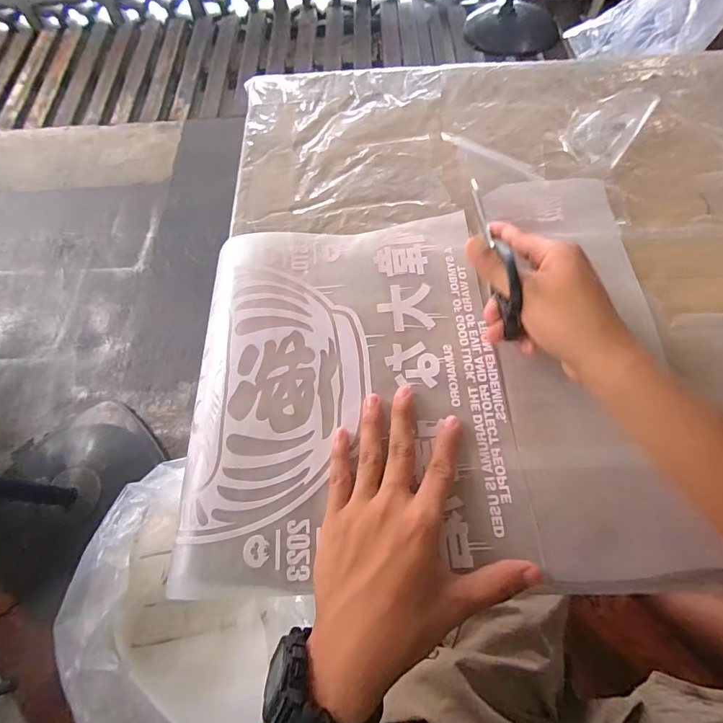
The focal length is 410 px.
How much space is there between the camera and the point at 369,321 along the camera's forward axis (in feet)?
1.169

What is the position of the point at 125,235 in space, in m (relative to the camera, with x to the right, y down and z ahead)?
(-0.853, -0.460, 1.439)

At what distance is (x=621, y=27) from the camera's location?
1019 mm

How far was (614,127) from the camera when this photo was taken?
0.420 meters

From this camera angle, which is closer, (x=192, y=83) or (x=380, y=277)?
(x=380, y=277)

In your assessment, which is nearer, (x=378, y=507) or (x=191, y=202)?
(x=378, y=507)

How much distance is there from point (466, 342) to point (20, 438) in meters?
1.362

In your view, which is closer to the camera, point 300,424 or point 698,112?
point 300,424

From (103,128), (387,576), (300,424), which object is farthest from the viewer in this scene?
(103,128)

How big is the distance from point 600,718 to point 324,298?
1.642 feet

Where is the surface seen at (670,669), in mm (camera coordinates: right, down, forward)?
(624, 618, 866)

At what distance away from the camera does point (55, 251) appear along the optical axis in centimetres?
140.5

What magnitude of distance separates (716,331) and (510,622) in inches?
13.54

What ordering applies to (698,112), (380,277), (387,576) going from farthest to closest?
1. (698,112)
2. (380,277)
3. (387,576)

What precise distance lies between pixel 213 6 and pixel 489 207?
7.988 feet

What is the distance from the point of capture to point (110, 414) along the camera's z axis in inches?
45.89

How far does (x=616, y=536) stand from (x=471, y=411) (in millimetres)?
123

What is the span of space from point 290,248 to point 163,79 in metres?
2.086

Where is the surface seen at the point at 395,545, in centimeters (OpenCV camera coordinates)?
(2.1, 11.2, 25.8)

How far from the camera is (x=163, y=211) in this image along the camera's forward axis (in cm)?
148.5

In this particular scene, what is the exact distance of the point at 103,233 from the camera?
1443mm

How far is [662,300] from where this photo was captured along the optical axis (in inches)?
13.72

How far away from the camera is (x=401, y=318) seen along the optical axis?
1.167 ft
